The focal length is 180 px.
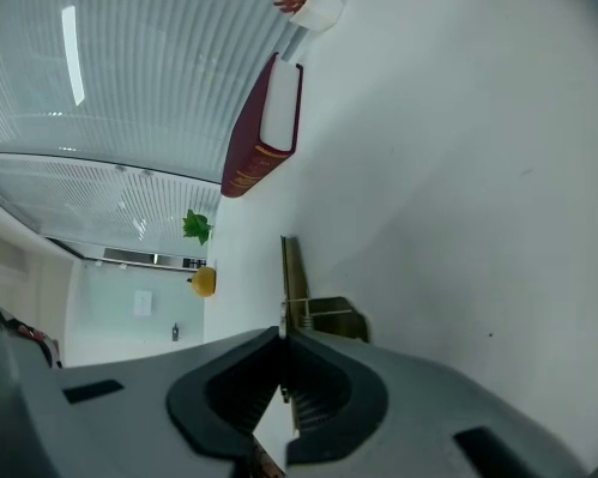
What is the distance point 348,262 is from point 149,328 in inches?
103.65

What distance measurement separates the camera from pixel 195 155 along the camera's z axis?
1.531 ft

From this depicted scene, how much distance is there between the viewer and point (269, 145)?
6.90 inches

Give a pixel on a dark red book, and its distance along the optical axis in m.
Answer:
(265, 131), 0.171 m

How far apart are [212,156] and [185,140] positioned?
94 mm

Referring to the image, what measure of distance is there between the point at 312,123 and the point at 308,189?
7.5cm

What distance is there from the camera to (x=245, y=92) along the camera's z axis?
0.33 m

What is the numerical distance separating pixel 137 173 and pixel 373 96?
0.71 metres

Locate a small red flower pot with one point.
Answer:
(302, 1)

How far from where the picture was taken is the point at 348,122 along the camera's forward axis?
128 millimetres

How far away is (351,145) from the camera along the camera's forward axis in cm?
12.4

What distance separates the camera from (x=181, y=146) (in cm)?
42.7

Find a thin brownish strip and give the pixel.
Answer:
[288, 274]

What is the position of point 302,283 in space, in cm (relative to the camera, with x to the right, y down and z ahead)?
(0.3, 3.7, 14.8)

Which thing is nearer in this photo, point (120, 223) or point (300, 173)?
point (300, 173)

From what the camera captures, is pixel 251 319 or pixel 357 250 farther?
pixel 251 319

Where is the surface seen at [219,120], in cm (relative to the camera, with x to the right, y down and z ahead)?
(-19.3, -30.1, 38.2)

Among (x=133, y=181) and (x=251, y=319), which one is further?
(x=133, y=181)

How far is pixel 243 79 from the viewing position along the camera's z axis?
0.981ft

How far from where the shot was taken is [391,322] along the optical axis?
86mm
